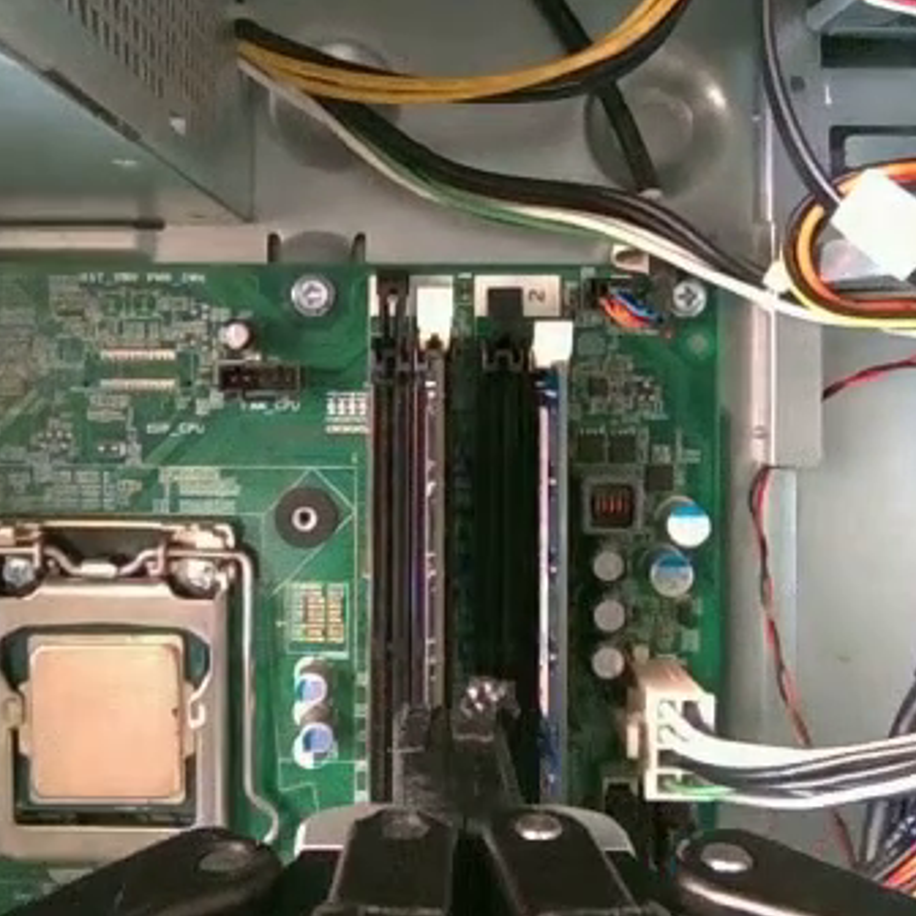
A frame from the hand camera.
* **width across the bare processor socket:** 31 mm
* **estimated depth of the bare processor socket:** 205 mm
